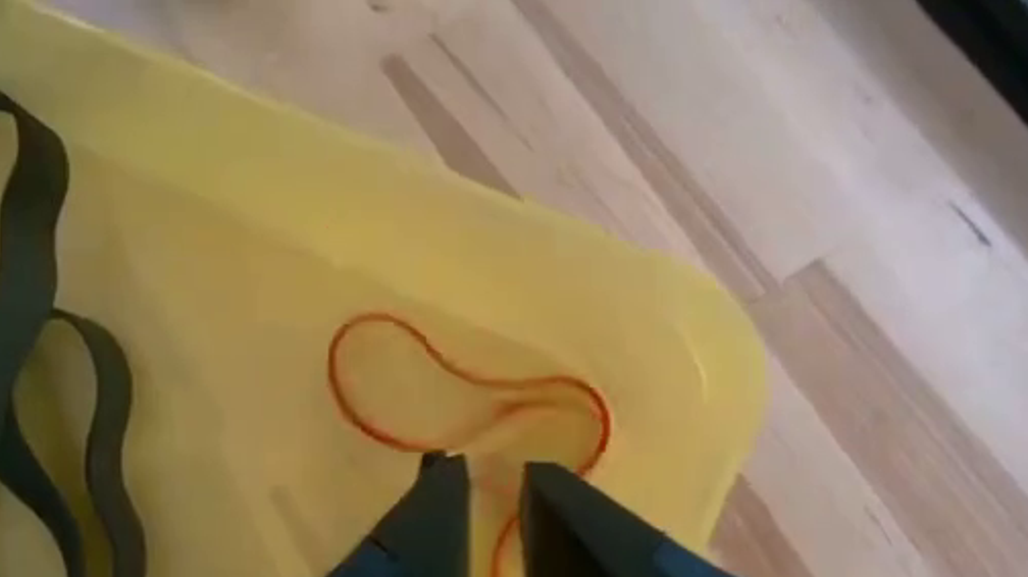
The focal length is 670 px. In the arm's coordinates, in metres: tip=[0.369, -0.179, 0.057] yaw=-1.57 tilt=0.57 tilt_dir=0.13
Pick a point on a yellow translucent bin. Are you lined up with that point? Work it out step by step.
Yellow translucent bin: at (260, 227)
Where the gripper would land: (499, 487)
Gap right in the picture: about -0.066 m
Gap up in the picture: about 0.072 m
Picture right, in the arm's axes = (cos(yaw), sin(yaw)) = (cos(-1.57), sin(-1.57)) = (0.001, -1.000)
Picture up, in the arm's axes = (-sin(yaw), cos(yaw)) = (1.000, 0.001)
Move = gap right * picture right + gap up * picture up = -0.066 * (0.001, -1.000) + 0.072 * (1.000, 0.001) = (0.072, 0.066) m
Goal = tip + move = (0.369, -0.179) + (0.072, 0.066) = (0.441, -0.113) m
Length of the move = sqrt(0.072^2 + 0.066^2) = 0.098 m
Lined up (within 0.02 m)? 0.098 >= 0.02, so no
